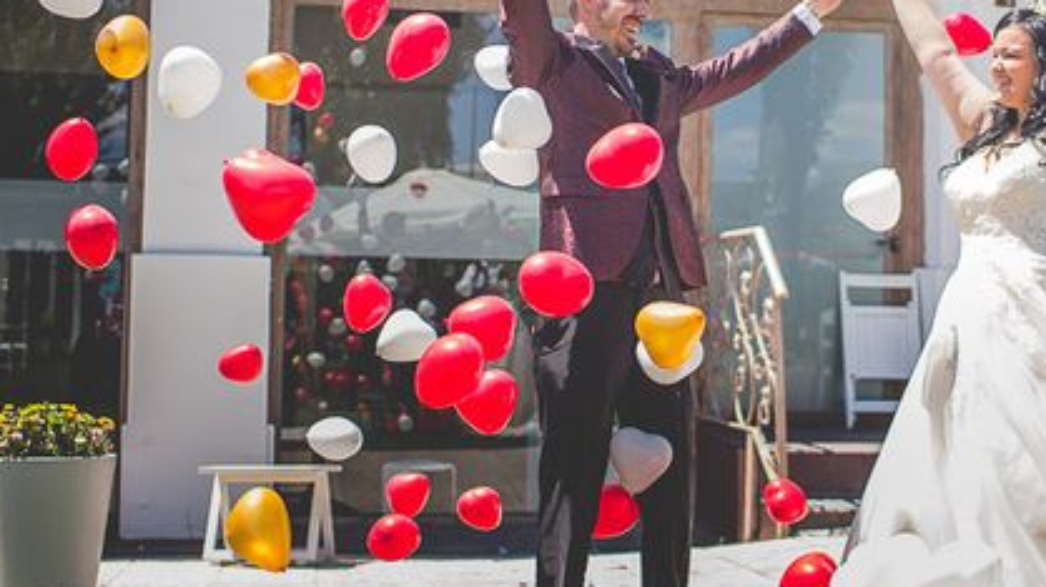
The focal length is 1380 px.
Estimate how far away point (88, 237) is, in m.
3.684
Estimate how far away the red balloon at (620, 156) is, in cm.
319.8
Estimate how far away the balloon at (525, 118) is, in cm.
336.3
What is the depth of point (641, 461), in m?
3.480
